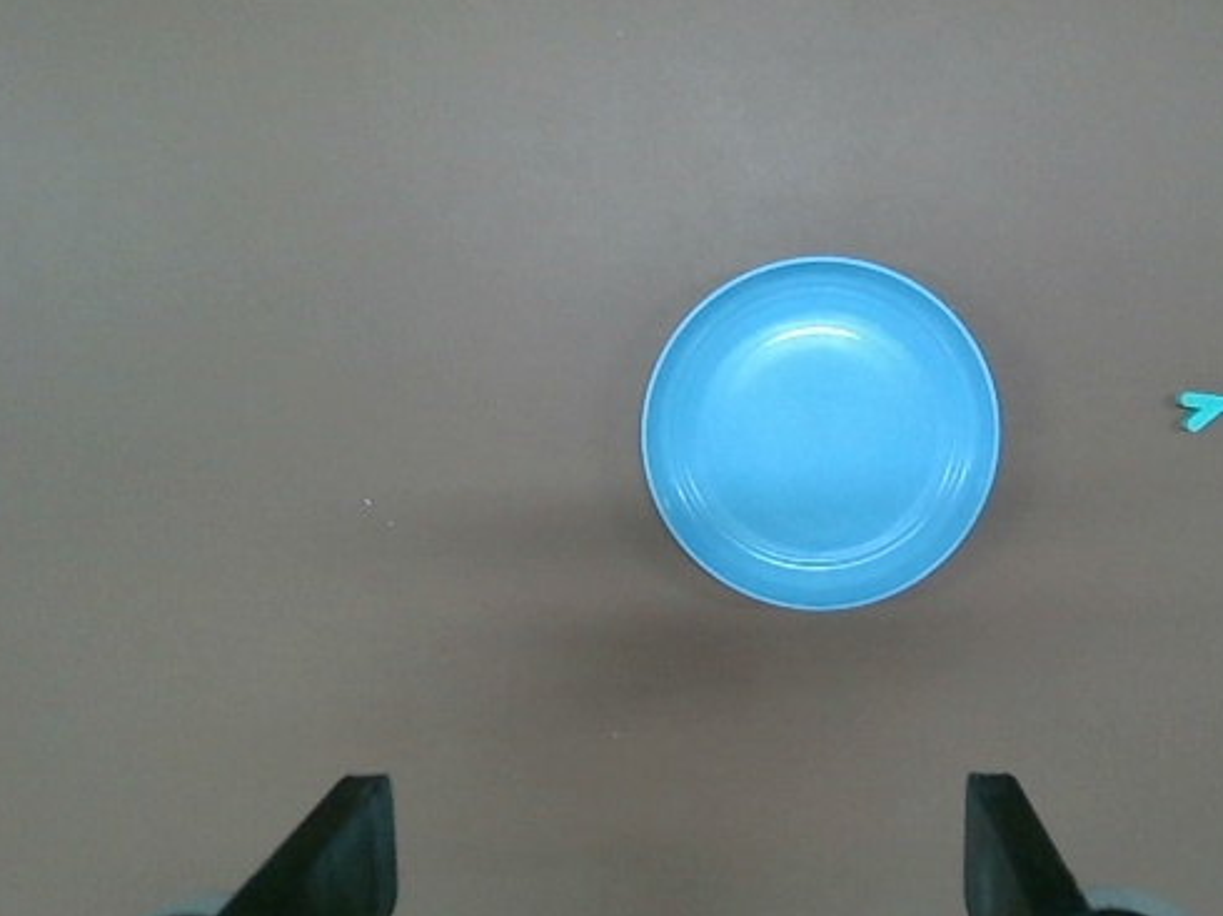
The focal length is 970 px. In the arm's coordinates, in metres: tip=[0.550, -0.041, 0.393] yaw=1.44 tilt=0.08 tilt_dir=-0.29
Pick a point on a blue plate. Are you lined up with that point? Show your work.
Blue plate: at (822, 420)
Spot straight below the gripper: (734, 426)
Offset right in the image ≈ 0.050 m
Offset up in the image ≈ 0.003 m
Image right, in the arm's axes = (cos(yaw), sin(yaw)) = (cos(1.44), sin(1.44)) = (0.130, 0.991)
Image up, in the arm's axes = (-sin(yaw), cos(yaw)) = (-0.991, 0.130)
Move = offset right × image right + offset up × image up = 0.050 × (0.130, 0.991) + 0.003 × (-0.991, 0.130) = (0.004, 0.050) m
New position = tip + move = (0.550, -0.041) + (0.004, 0.050) = (0.554, 0.009) m
Distance to move = √(0.004² + 0.050²) = 0.050 m
Lined up (within 0.02 m)? 0.050 ≥ 0.02, so no
